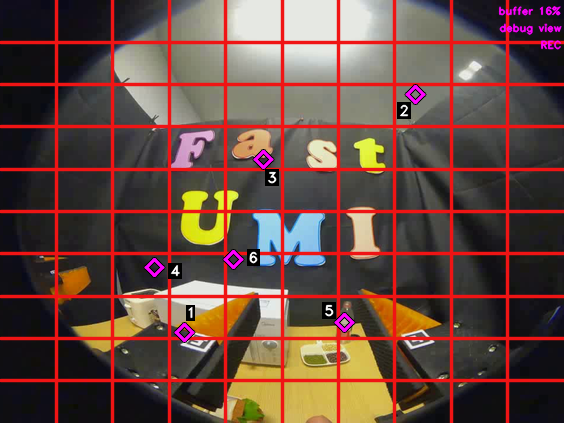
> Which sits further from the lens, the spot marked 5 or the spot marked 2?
the spot marked 2
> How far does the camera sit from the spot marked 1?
70 millimeters
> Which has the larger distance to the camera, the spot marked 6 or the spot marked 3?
the spot marked 3
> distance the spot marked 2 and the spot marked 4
2944 millimeters
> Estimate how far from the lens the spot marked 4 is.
816 millimeters
